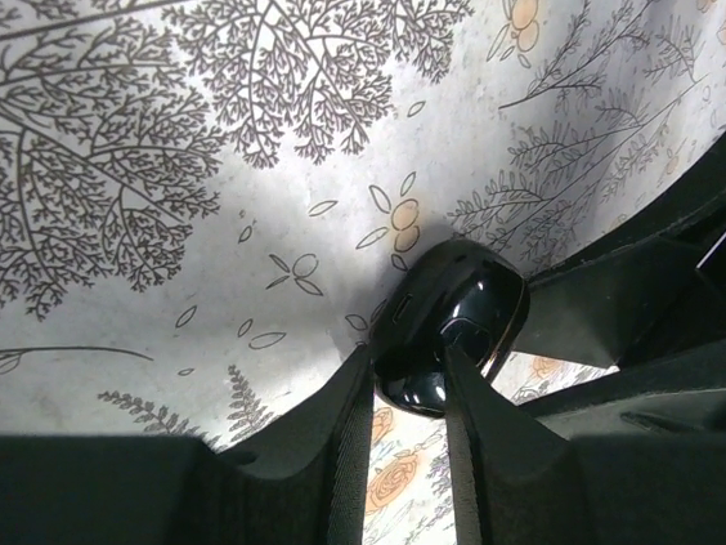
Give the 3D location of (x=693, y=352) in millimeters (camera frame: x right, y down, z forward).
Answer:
(89, 22, 141)

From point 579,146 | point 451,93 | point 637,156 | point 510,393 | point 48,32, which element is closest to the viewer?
point 48,32

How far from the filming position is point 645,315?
0.192 m

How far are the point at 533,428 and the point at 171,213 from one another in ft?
0.249

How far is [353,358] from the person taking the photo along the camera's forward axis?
13.3cm

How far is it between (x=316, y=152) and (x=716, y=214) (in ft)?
0.439

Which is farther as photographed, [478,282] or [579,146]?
[579,146]

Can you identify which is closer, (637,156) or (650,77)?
(650,77)

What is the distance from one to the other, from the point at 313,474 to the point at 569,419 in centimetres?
10.2

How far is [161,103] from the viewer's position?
0.321 ft

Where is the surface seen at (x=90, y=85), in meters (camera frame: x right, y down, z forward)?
(-0.042, -0.029, 0.090)

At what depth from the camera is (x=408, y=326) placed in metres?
0.150

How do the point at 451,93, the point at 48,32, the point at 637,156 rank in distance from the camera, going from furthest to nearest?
the point at 637,156, the point at 451,93, the point at 48,32

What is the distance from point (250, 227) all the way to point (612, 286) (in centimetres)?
12.6

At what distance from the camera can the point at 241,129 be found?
10.9 cm

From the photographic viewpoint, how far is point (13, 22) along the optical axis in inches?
3.20

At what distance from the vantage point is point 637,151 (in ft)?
0.711

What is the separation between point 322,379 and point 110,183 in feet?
0.268

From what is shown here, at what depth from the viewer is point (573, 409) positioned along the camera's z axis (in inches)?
5.62

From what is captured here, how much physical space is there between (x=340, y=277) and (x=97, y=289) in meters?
0.058

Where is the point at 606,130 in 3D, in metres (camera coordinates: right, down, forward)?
(0.089, -0.052, 0.194)

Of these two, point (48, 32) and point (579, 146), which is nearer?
point (48, 32)

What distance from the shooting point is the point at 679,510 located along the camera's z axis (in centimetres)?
3.0
